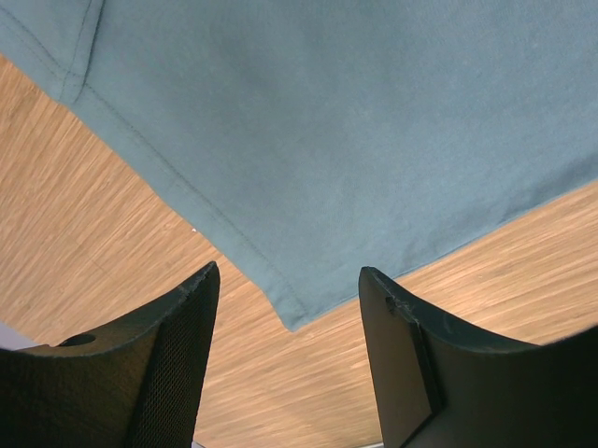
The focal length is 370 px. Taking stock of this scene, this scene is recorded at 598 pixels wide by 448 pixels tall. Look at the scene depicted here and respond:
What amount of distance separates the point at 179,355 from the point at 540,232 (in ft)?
0.68

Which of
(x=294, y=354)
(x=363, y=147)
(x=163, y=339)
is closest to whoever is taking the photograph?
(x=163, y=339)

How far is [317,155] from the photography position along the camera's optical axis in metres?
0.21

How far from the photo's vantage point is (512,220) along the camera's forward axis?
0.684 ft

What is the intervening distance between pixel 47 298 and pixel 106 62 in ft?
0.82

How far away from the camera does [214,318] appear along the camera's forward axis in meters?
0.14

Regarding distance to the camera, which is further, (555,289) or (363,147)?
(555,289)

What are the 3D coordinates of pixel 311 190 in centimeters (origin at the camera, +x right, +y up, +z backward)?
(0.7, 2.1, -22.1)

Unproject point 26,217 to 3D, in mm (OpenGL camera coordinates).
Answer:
(-211, 7, -281)

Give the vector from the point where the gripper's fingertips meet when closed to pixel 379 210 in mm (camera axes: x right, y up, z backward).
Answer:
(51, 28, -71)

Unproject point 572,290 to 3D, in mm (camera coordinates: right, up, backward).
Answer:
(173, -41, -230)

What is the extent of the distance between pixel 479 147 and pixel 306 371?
0.24 meters

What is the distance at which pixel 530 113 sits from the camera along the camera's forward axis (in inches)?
6.83

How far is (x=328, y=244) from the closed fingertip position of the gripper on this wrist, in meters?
0.10

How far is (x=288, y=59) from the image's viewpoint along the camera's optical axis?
17.9cm

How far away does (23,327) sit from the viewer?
14.86 inches

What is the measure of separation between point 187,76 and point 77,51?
0.201 feet

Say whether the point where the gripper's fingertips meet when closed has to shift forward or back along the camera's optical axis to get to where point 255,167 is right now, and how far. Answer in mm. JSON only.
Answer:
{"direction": "forward", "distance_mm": 69}

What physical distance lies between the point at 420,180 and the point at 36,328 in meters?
0.40

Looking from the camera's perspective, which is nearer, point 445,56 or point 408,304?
point 408,304

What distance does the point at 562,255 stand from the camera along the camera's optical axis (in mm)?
216

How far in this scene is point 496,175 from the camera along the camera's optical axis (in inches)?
7.64

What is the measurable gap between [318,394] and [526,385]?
33.4 centimetres

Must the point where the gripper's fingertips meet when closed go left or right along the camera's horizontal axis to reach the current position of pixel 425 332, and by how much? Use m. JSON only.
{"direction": "right", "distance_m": 0.031}

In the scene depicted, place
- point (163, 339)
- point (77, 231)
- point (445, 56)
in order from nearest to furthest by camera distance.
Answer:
1. point (163, 339)
2. point (445, 56)
3. point (77, 231)

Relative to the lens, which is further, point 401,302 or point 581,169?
point 581,169

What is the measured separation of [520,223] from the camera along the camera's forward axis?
0.685ft
